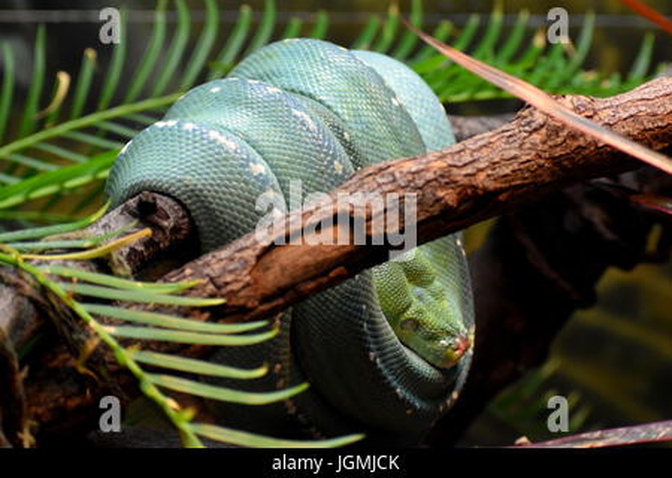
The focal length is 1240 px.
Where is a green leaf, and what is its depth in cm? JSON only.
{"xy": [266, 441], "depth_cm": 58.7}
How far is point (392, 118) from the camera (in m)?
0.858
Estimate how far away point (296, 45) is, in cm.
85.6
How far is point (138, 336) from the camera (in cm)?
61.5
